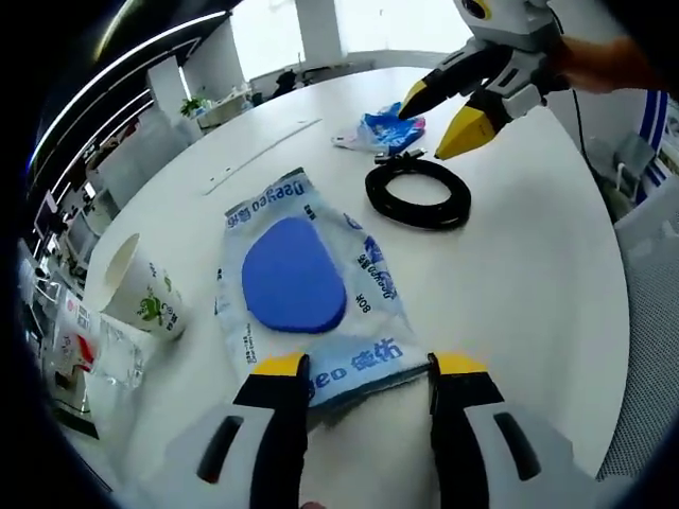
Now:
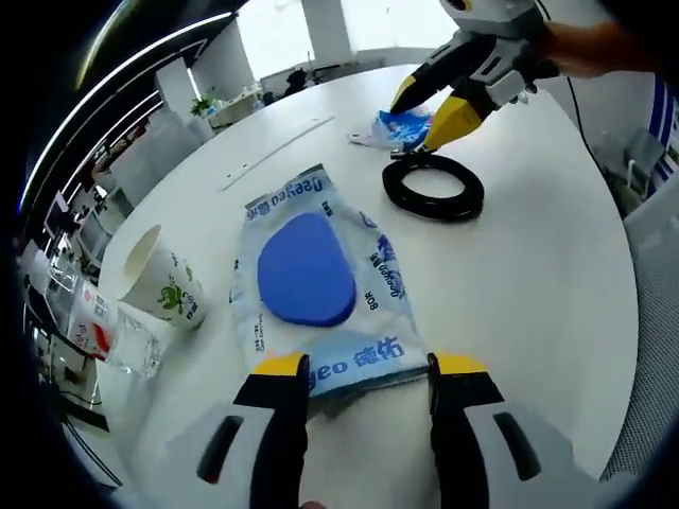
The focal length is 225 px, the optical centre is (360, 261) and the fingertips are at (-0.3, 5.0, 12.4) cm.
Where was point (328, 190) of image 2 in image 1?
[310, 193]
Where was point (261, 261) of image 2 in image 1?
[245, 269]
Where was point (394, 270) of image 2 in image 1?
[383, 271]
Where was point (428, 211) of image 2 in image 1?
[412, 219]
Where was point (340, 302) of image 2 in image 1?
[330, 308]
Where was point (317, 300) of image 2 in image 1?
[305, 305]
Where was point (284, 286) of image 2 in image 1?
[270, 292]
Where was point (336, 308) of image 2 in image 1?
[327, 313]
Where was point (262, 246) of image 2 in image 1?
[245, 254]
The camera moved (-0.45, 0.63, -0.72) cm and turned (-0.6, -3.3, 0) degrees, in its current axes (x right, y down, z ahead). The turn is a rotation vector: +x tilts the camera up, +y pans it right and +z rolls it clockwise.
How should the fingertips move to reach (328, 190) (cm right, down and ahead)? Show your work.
Match in image 1: (310, 193)
Lens distortion: small
With the camera's turn undone = (310, 193) rotated by (0.6, 3.3, 0) degrees = (323, 191)
Disparity in x = 323 - 328 = -5 px, too small to triangulate
Depth by eye ~ 21.4 cm
Right of the camera ~ -3.2 cm
Down from the camera ~ -7.1 cm
From the fingertips = (right, down, depth) - fingertips = (-3.2, -7.1, 21.4) - (-0.3, 5.0, 12.4) = (-2.9, -12.1, 9.0) cm
Between the fingers? no
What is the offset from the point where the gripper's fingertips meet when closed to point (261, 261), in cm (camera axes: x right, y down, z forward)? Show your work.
Match in image 1: (245, 269)
Lens distortion: small
With the camera's turn undone = (245, 269) rotated by (0.6, 3.3, 0) degrees = (261, 266)
Disparity in y = 266 - 261 = 5 px, too small to triangulate
Depth by eye ~ 18.0 cm
Right of the camera ~ -8.5 cm
Down from the camera ~ 0.0 cm
From the fingertips = (right, down, depth) - fingertips = (-8.5, 0.0, 18.0) - (-0.3, 5.0, 12.4) = (-8.2, -5.0, 5.6) cm
Between the fingers? no
